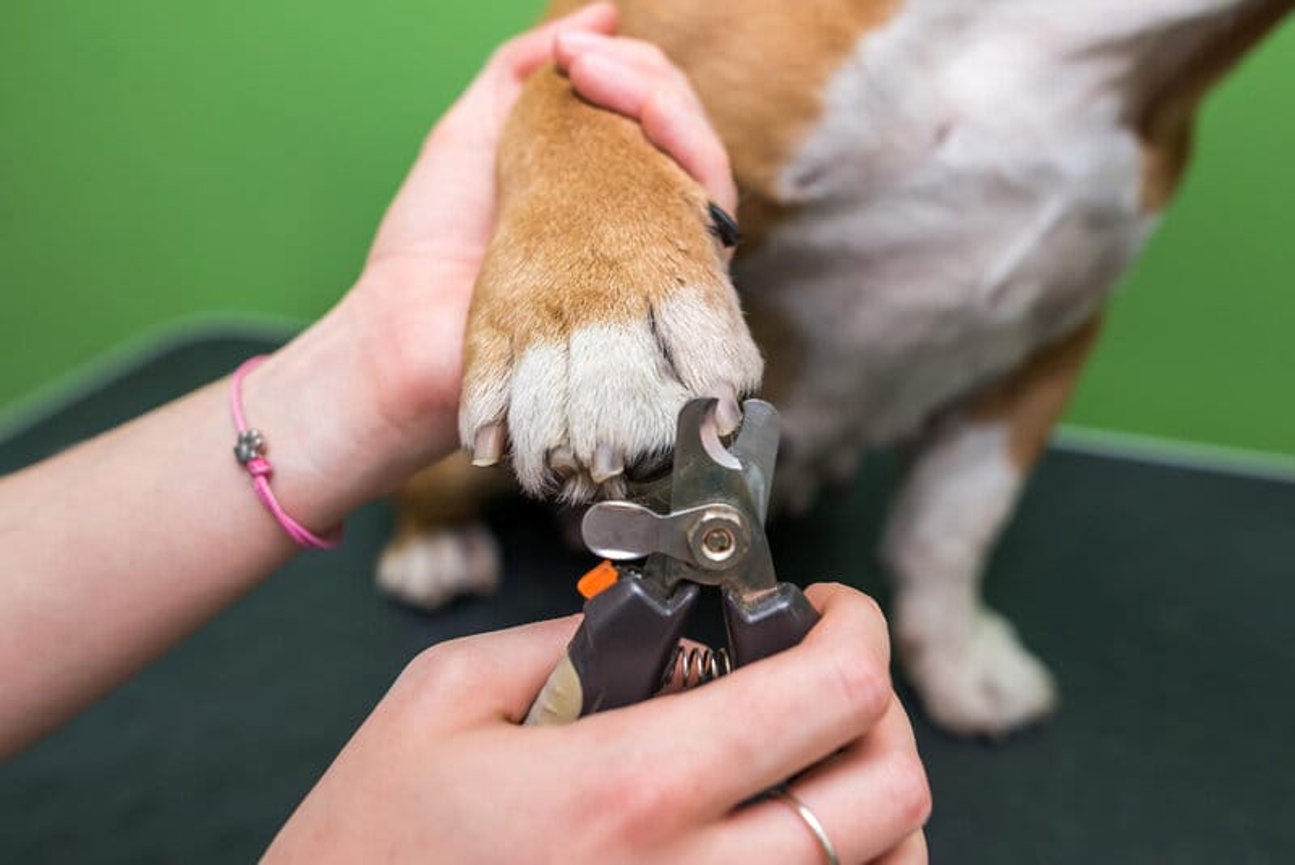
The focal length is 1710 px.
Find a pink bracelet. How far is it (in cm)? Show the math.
Pixel: (263, 465)
Edge pixels: (230, 381), (306, 546)
Size in the image = √((306 - 230)² + (546 - 381)²) = 182 px
Physical size ≈ 5.8 cm
Distance = focal length × physical size / size in the image = 1710 × 5.8 / 182 = 54.5 cm
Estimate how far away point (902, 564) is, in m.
0.788
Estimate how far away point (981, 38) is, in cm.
62.7
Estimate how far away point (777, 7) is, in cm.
59.8
